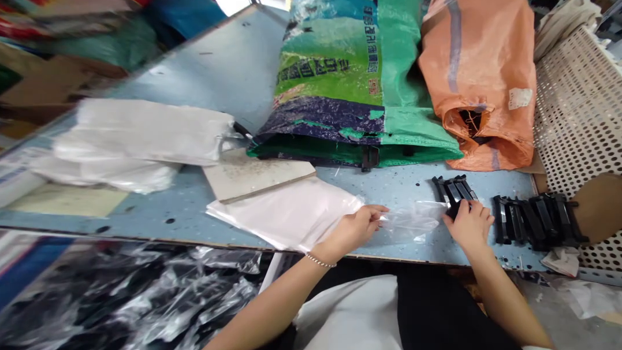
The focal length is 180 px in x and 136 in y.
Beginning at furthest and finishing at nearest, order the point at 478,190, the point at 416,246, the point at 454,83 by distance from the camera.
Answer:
the point at 454,83, the point at 478,190, the point at 416,246

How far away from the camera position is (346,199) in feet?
1.440

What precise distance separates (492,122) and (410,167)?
0.372m

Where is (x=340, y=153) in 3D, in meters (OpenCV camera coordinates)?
(0.075, -0.078, 0.513)

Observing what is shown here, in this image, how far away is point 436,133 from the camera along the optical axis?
1.247 feet

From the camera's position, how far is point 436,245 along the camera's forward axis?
13.59 inches

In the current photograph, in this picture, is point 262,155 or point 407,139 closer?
point 407,139

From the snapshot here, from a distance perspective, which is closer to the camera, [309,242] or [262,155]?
[309,242]

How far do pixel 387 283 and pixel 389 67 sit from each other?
2.406 ft

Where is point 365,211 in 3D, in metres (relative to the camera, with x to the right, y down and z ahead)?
(0.081, 0.080, 0.295)

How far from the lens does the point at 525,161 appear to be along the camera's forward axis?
36.8 cm

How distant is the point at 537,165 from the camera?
344 millimetres

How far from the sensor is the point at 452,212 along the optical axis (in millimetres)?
352

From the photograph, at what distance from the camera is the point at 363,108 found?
1.317ft

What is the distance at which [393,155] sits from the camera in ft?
1.648

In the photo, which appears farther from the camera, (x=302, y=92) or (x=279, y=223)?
(x=302, y=92)

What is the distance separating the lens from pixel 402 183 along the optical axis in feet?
1.456

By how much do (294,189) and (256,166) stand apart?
0.116 m

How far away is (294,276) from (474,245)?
329mm

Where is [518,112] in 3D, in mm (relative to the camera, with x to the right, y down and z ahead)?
(614, -278, 374)

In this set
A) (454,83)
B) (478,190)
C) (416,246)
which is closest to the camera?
(416,246)

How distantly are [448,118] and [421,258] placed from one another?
0.455m

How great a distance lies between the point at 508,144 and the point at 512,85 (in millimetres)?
245
